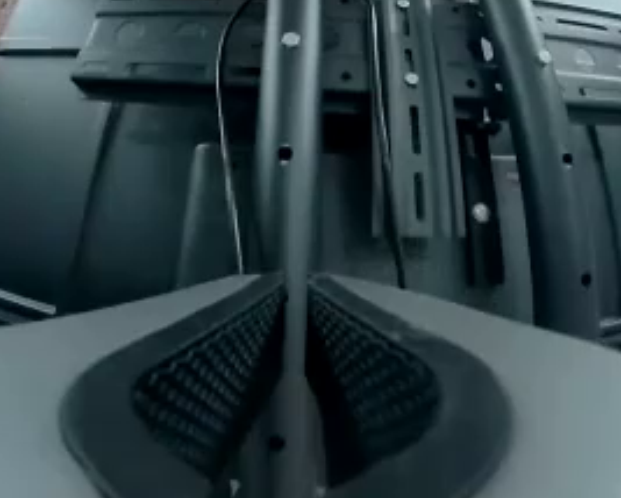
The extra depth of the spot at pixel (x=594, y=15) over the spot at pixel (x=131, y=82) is 0.117 m.
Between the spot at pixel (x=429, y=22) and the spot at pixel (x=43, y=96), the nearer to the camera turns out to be the spot at pixel (x=429, y=22).
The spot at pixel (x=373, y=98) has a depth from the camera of 0.270 m.
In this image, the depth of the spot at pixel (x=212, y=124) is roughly 0.343 m.
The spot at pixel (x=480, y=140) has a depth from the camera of 0.309 m.
